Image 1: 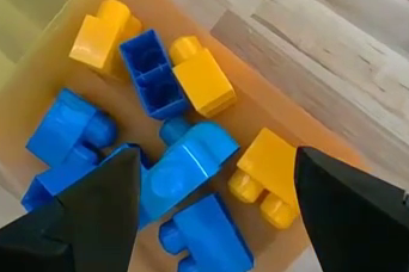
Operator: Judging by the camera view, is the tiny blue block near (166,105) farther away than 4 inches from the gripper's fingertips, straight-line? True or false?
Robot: True
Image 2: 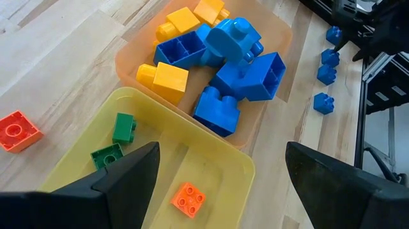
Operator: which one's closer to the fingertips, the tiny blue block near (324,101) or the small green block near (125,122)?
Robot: small green block
